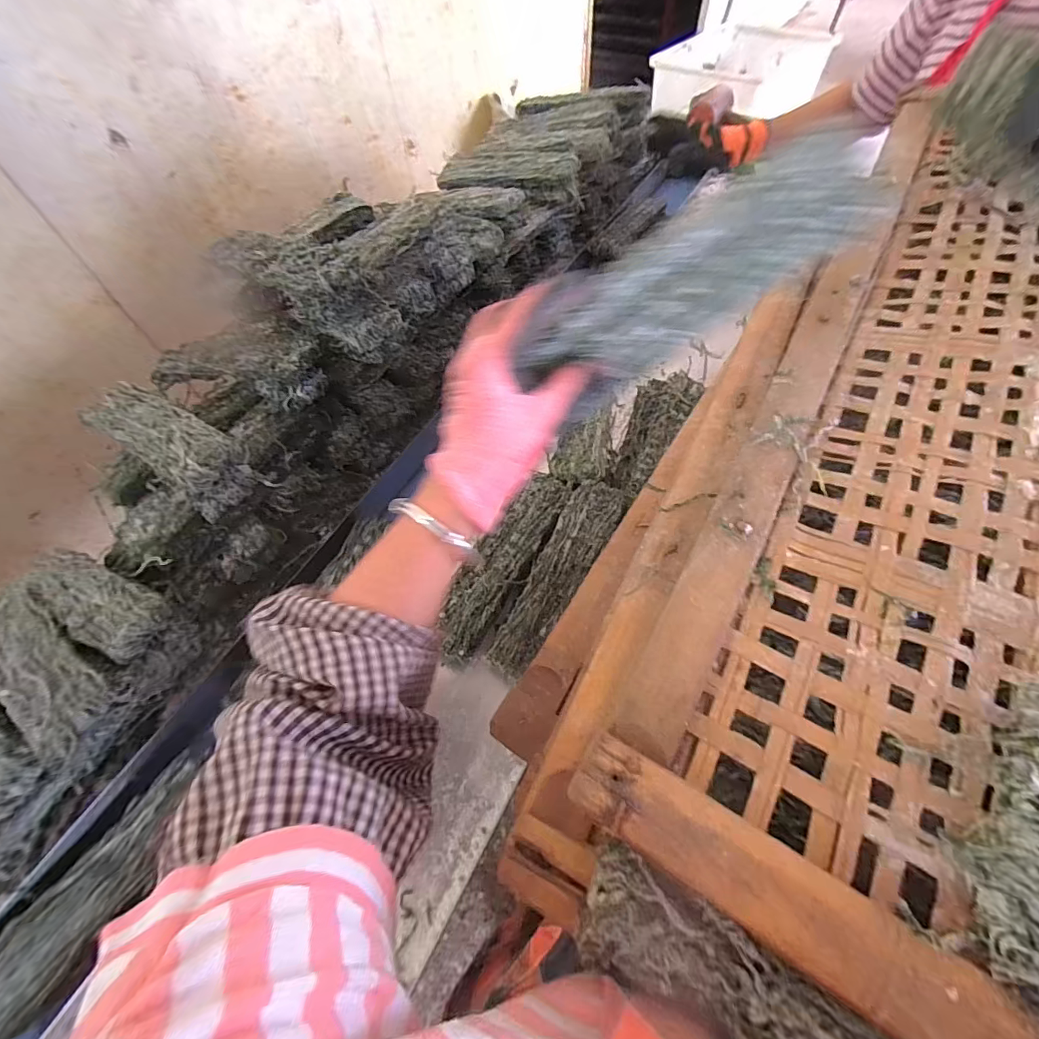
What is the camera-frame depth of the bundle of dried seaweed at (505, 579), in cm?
50.7
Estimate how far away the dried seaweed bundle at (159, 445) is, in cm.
45.6
